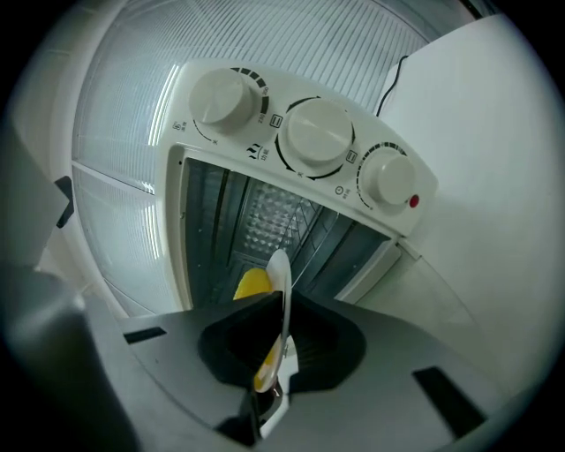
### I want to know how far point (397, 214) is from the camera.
9.8 cm

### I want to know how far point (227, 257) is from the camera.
36.4 cm

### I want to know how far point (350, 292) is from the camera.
16.3 cm

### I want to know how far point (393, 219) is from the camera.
10.1 cm

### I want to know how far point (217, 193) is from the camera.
15.3 cm

